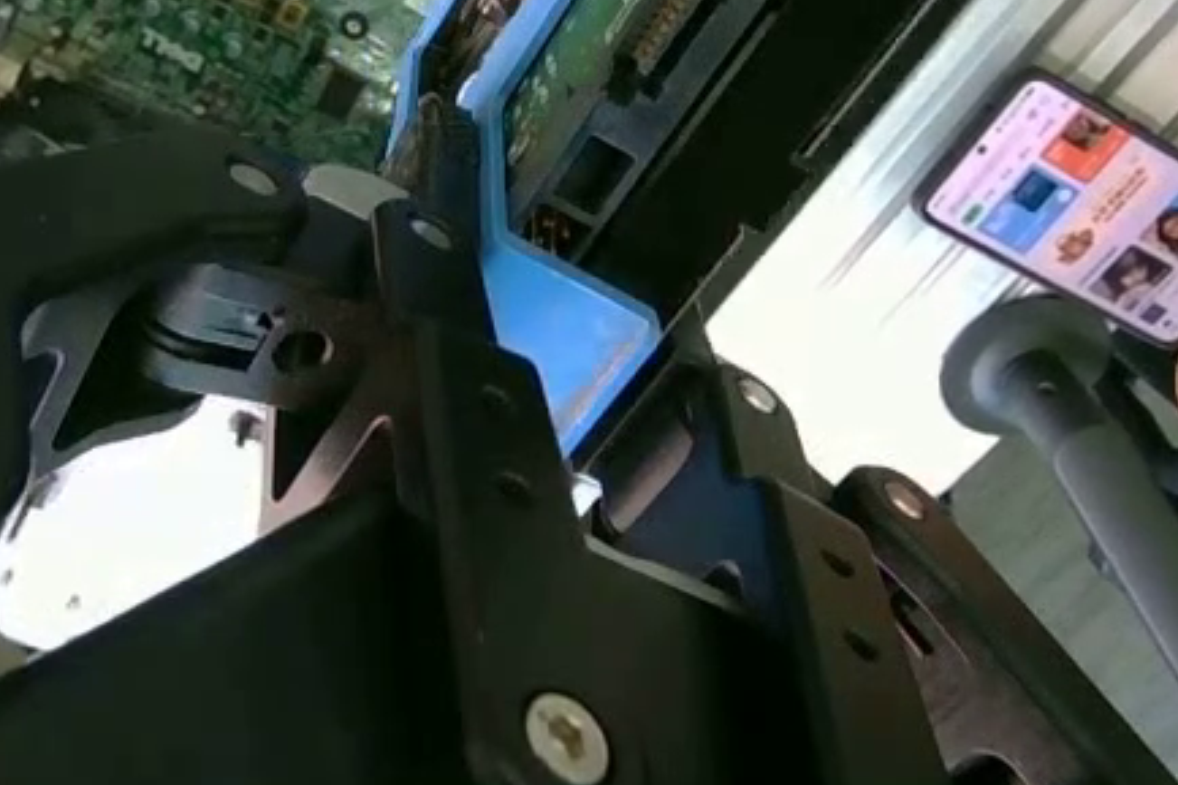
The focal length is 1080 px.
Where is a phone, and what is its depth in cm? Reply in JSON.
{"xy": [1049, 183], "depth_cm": 46.8}
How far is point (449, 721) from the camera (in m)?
0.063
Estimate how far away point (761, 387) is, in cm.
13.0
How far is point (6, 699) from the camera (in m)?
0.058
